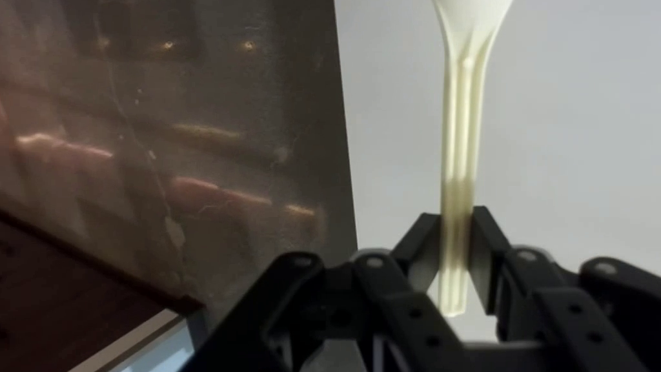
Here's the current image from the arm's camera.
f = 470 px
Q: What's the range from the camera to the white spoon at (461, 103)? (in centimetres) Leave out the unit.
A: 13.8
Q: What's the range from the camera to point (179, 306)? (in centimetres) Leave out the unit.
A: 219.3
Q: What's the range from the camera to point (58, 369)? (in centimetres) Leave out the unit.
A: 192.1
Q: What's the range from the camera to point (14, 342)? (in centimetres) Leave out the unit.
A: 210.3
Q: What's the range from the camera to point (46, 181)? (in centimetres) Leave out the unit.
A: 276.6
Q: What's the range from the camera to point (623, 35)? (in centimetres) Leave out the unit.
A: 16.4
